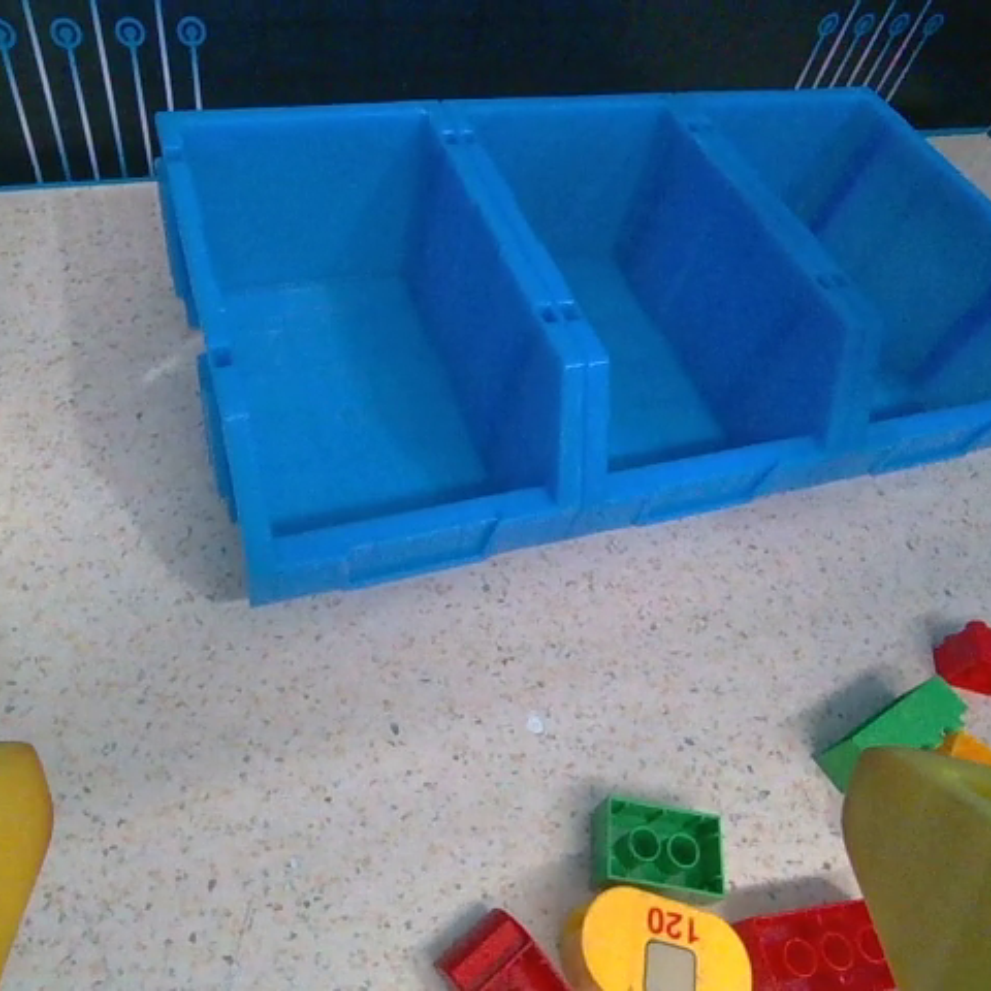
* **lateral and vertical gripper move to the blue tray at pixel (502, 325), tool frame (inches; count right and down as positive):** [1.1, 1.2]
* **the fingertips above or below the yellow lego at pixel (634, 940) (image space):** above
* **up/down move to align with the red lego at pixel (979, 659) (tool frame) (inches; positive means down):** 6.8
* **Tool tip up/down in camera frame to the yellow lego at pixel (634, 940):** down
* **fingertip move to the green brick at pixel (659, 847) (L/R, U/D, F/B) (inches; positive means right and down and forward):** [3.4, 7.8, 6.1]
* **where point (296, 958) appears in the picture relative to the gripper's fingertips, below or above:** below
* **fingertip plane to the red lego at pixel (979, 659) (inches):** 9.6
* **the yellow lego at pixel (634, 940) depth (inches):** 11.4
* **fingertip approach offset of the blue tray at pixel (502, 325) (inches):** 12.4
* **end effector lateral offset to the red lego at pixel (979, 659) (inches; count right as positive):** 10.2
